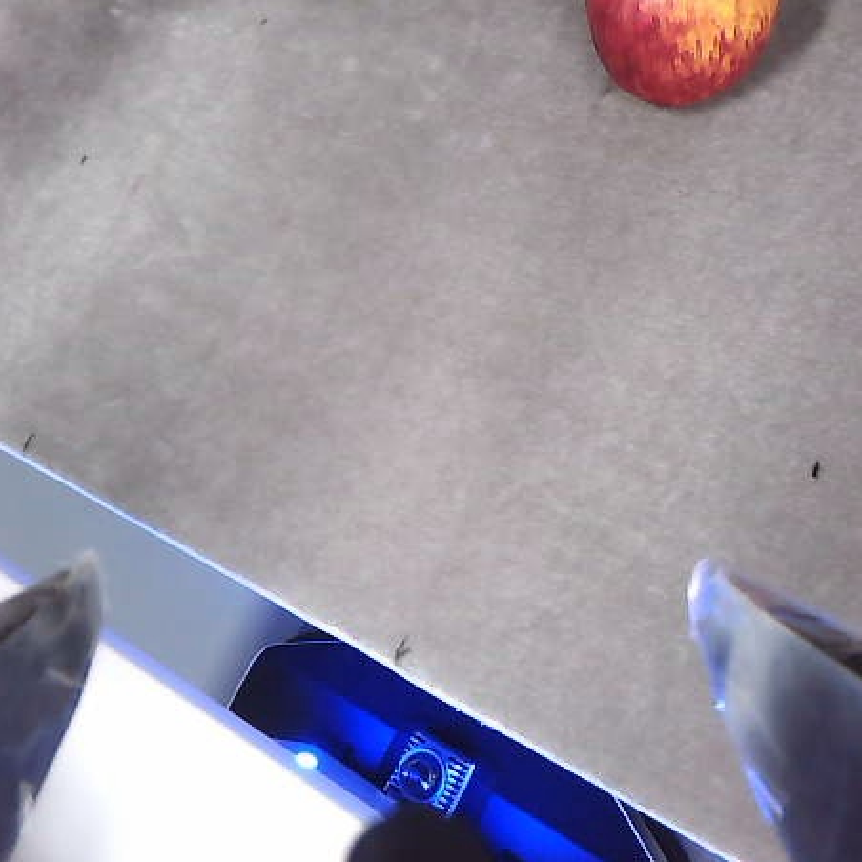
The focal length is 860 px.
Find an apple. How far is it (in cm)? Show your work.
Location: (685, 27)
Edges: (592, 36), (769, 36)
Size in the image = 769 - 592 = 177 px
Actual size ≈ 6.5 cm
Distance from the camera = focal length · actual size / size in the image = 860 · 6.5 / 177 = 31.6 cm
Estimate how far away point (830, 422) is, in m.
0.303
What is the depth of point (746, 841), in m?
0.275
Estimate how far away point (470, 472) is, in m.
0.343
